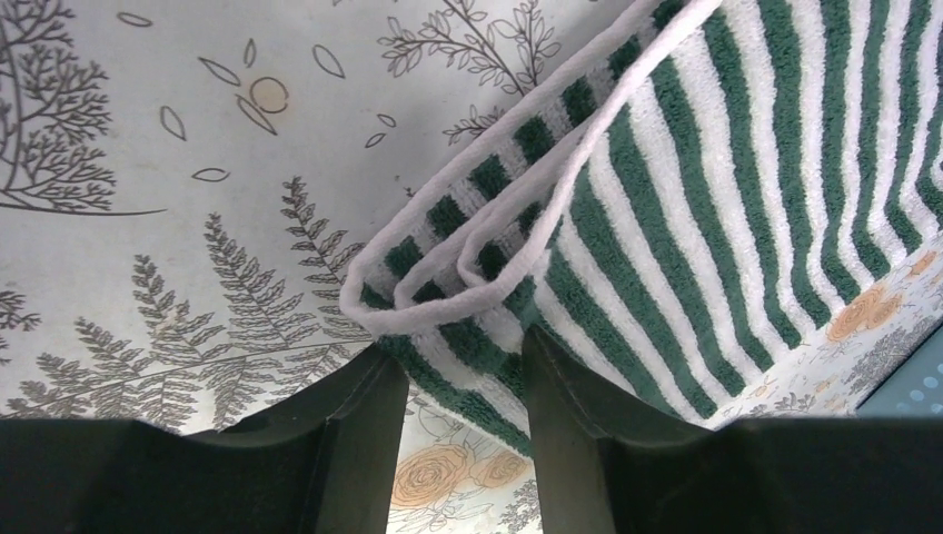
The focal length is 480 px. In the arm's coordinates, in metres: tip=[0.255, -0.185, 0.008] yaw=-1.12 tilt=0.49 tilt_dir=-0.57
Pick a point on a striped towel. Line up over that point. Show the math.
Striped towel: at (695, 194)
Going straight down, the gripper lands at: (465, 334)
Gap right in the image: about 0.076 m
Gap up in the image: about 0.037 m
Image right, in the arm's axes = (cos(yaw), sin(yaw)) = (cos(-1.12), sin(-1.12)) = (0.436, -0.900)
Image up, in the arm's axes = (-sin(yaw), cos(yaw)) = (0.900, 0.436)
Move = gap right * image right + gap up * image up = 0.076 * (0.436, -0.900) + 0.037 * (0.900, 0.436) = (0.066, -0.052) m
Goal = tip + move = (0.255, -0.185) + (0.066, -0.052) = (0.321, -0.237) m
Distance to move = sqrt(0.066^2 + (-0.052)^2) = 0.084 m
Already lined up (within 0.02 m)? 0.084 >= 0.02, so no
